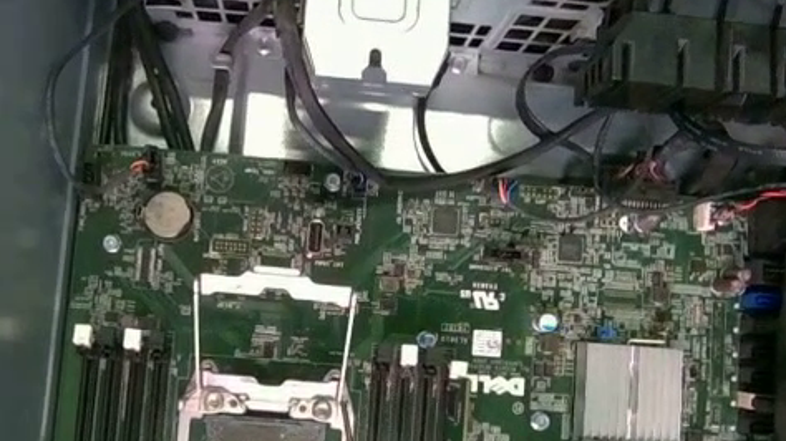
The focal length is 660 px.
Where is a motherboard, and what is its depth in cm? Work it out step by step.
Pixel: (271, 312)
Opposite edges: (61, 373), (735, 419)
Span in pixels = √((735 − 61)² + (419 − 373)²) = 676 px
Real span ≈ 30.1 cm
Distance from the camera = focal length × real span ÷ span in pixels = 660 × 30.1 ÷ 676 = 29.4 cm
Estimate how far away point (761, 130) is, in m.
0.292
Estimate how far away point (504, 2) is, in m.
0.264
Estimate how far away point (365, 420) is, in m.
0.286
